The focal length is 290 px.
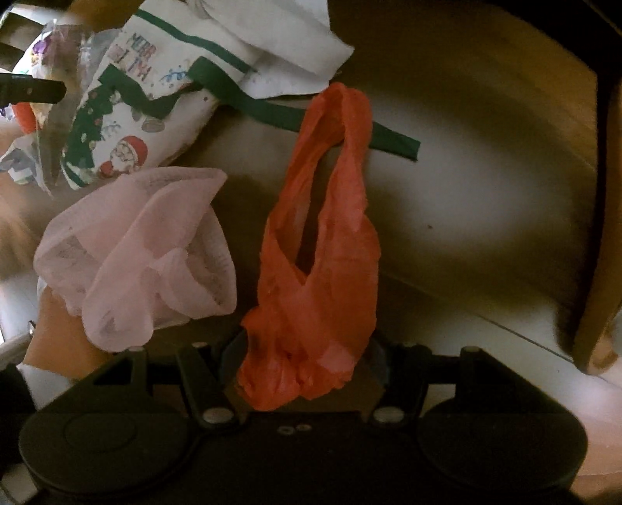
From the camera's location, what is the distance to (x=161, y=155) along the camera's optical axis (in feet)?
0.572

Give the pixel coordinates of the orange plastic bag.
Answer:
(323,249)

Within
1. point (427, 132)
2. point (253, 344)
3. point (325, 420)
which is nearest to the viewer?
point (325, 420)

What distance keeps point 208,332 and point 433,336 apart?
16.3 cm

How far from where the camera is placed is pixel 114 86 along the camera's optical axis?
0.516 ft

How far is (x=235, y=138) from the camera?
0.188m

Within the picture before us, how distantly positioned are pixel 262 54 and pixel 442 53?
0.415 feet

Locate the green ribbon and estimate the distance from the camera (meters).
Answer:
[272,111], 0.178 meters

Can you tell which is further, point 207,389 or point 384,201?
point 384,201

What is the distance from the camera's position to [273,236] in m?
0.139

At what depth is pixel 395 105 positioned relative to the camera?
0.163 metres

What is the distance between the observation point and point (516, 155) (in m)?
0.150

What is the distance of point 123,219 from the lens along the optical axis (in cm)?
13.7

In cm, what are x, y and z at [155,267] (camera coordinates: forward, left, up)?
(13.7, 7.8, -0.2)

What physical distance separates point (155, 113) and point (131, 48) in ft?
0.263

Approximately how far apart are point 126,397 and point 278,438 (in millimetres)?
39

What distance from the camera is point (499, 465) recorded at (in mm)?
35

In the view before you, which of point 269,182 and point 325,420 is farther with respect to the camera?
point 269,182

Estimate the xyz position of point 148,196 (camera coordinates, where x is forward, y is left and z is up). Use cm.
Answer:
(13.6, 8.4, 3.6)
